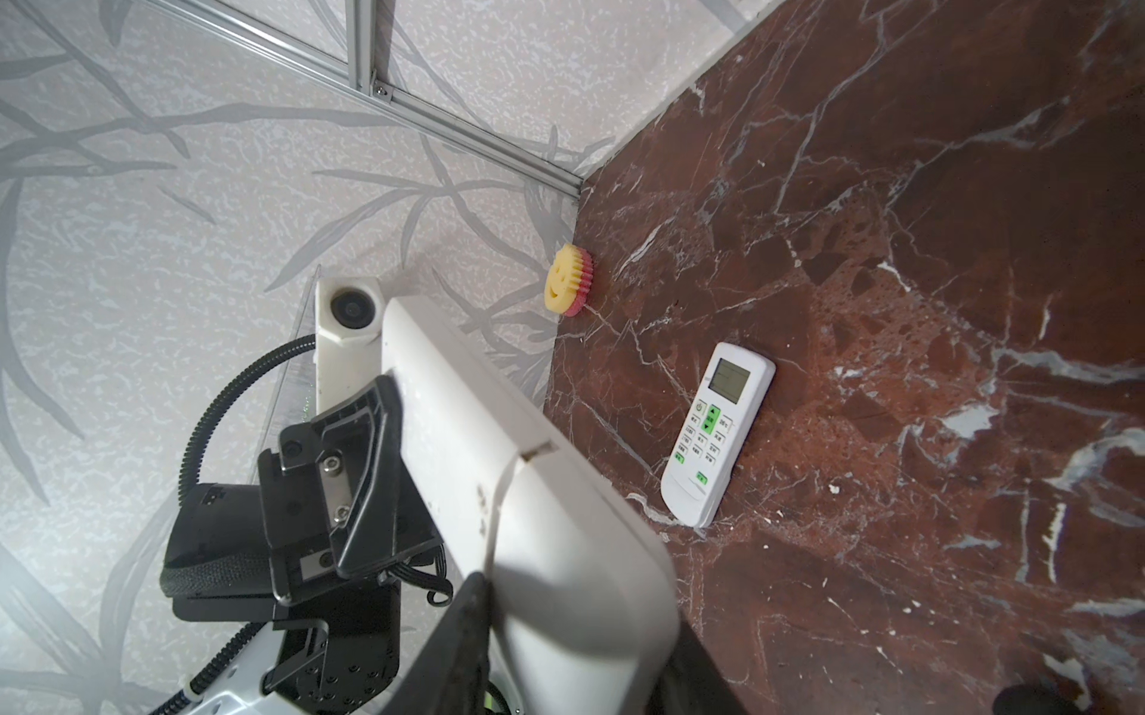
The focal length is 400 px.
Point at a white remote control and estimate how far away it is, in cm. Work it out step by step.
Pixel: (737, 376)
Endpoints: (677, 519), (748, 351)
Span in pixels = sqrt((748 - 677)**2 + (519 - 351)**2) = 182 px
Physical span ~ 14.8 cm
Depth = focal length * physical span / span in pixels = 400 * 14.8 / 182 = 32.5 cm
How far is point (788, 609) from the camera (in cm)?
26.7
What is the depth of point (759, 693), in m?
0.272
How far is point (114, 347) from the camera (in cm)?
53.4
